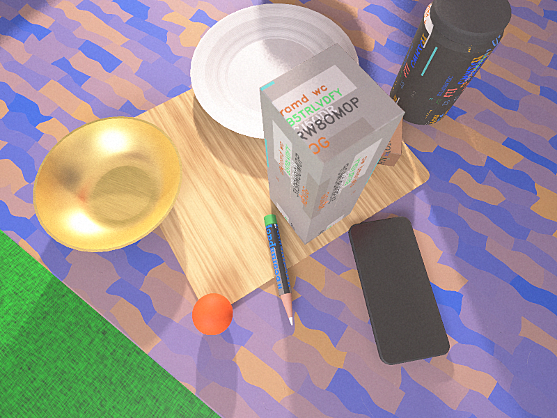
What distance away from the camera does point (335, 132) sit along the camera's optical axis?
229 millimetres

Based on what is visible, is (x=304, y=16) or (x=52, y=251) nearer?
(x=52, y=251)

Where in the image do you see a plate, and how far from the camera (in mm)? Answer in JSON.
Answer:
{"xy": [256, 58], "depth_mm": 509}

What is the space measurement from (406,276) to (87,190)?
1.315 feet

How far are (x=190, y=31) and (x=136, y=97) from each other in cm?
14.0

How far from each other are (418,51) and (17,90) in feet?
1.781

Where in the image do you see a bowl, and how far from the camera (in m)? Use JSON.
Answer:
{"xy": [107, 184], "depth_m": 0.444}

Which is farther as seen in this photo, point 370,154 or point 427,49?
point 427,49

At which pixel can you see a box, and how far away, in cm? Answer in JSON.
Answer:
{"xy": [324, 138], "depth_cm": 22.8}

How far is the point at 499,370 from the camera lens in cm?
37.1

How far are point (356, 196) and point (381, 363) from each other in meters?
0.180

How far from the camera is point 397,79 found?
1.472 ft

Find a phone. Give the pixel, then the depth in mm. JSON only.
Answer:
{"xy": [397, 291], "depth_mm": 389}

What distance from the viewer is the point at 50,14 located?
55.3cm

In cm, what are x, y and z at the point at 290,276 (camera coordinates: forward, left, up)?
(40.8, -1.4, -7.8)

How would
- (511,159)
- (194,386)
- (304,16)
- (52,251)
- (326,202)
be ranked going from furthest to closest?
(304,16), (511,159), (52,251), (194,386), (326,202)

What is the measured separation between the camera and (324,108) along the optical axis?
0.236 m

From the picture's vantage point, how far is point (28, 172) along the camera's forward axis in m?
0.459

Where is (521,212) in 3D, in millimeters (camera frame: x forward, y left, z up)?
(431, -300, -4)

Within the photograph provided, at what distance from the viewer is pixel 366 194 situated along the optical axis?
43.9 centimetres

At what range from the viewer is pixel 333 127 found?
23.1cm
